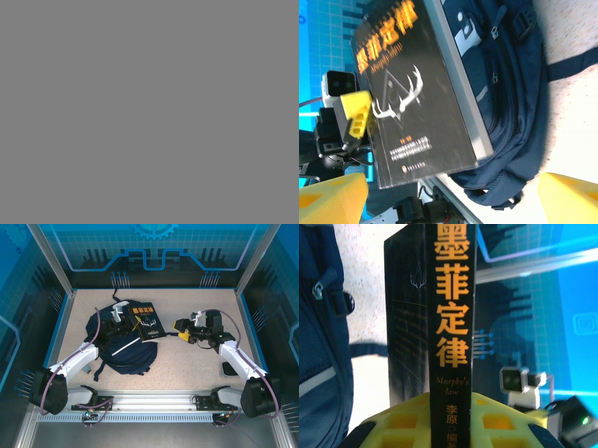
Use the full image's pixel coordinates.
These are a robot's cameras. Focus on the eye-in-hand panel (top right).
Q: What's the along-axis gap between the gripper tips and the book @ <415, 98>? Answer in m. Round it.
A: 0.10 m
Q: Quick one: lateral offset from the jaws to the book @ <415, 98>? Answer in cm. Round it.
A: Left 3 cm
